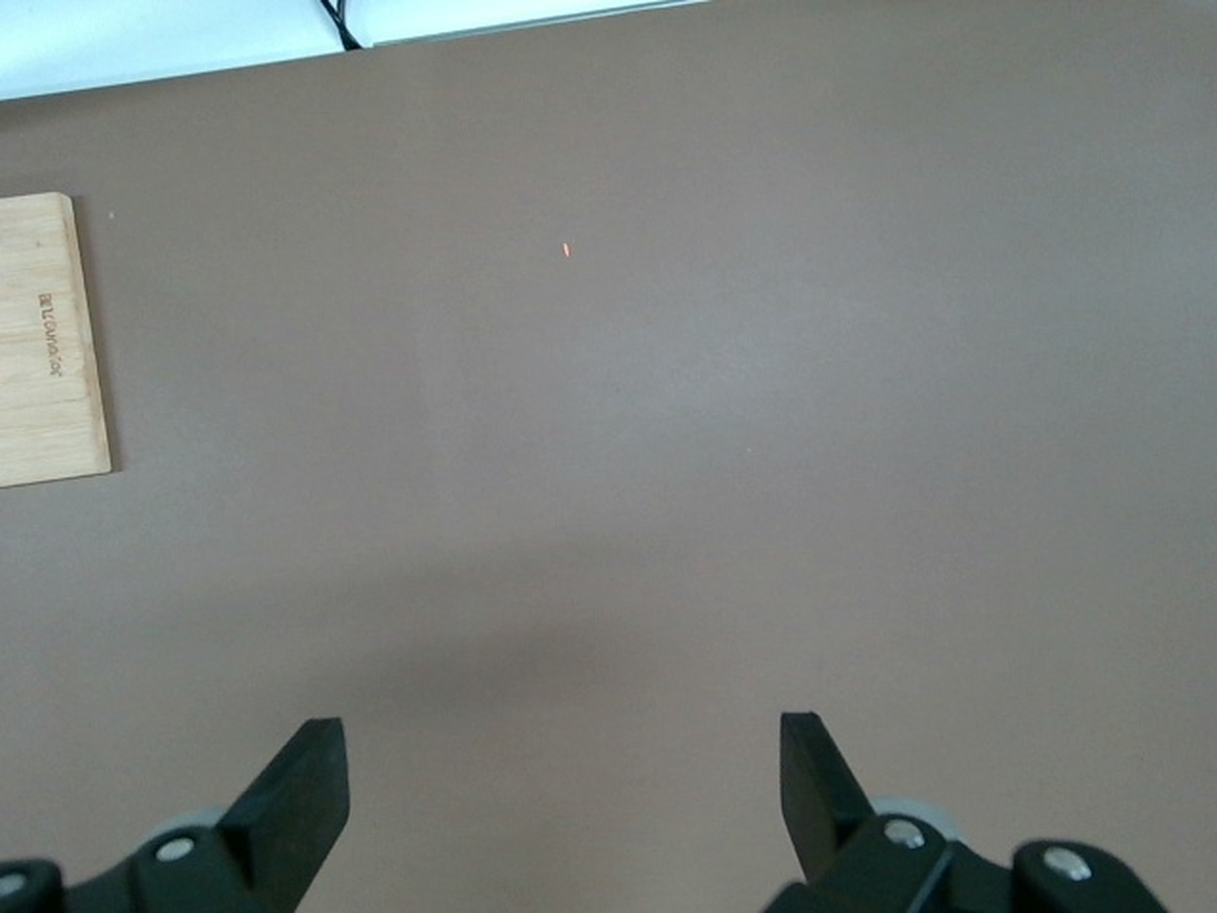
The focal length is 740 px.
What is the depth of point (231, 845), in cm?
11.2
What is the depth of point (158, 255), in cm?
62.3
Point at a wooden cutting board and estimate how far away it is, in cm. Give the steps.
Position in the image: (52, 423)
Edges: (55, 194), (55, 478)
Apparent size = 478 - 194 = 284 px
Actual size ≈ 23.7 cm
Distance = focal length * actual size / apparent size = 740 * 23.7 / 284 = 61.8 cm
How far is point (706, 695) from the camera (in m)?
0.629
